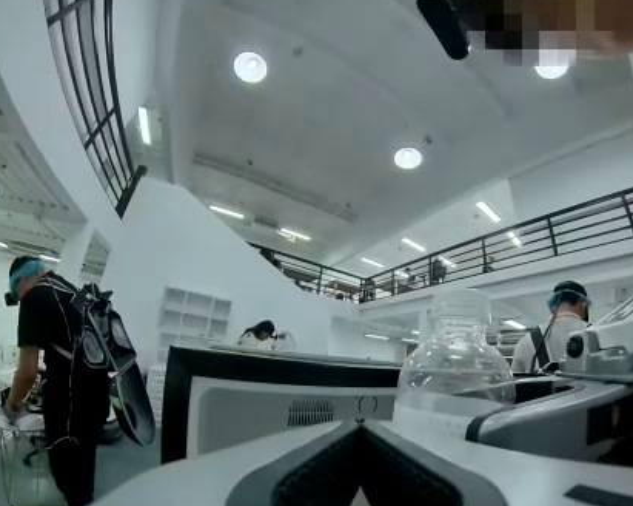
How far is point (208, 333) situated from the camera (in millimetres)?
3384

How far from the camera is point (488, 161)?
426.7 centimetres

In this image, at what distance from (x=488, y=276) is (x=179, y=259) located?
200.12 inches

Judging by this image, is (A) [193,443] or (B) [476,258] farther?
(B) [476,258]

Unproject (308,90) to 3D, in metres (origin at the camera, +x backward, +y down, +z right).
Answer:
(-4.544, -3.321, -0.248)

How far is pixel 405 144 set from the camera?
200.51 inches

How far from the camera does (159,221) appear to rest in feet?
12.108

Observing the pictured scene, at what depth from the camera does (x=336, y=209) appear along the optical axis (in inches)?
304.73

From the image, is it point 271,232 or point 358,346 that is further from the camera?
point 271,232

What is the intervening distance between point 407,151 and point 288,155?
10.657 feet

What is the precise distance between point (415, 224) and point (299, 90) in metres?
4.801

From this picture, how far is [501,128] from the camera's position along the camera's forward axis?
3950 mm

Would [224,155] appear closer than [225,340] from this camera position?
No

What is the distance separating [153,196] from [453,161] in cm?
619.1

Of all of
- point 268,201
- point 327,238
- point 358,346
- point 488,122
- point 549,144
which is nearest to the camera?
point 549,144

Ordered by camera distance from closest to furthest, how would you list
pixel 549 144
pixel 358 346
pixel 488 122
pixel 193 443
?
pixel 193 443 → pixel 549 144 → pixel 488 122 → pixel 358 346

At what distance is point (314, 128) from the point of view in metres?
5.383

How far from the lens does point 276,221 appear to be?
890.2 cm

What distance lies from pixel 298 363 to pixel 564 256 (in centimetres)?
405.2

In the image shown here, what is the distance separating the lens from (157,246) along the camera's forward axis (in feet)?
11.615

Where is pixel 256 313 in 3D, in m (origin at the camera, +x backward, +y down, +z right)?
(-3.877, 1.000, -1.036)

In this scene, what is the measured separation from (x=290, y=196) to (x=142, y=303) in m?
5.344

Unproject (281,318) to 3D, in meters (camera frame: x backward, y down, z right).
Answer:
(-4.068, 1.144, -0.650)
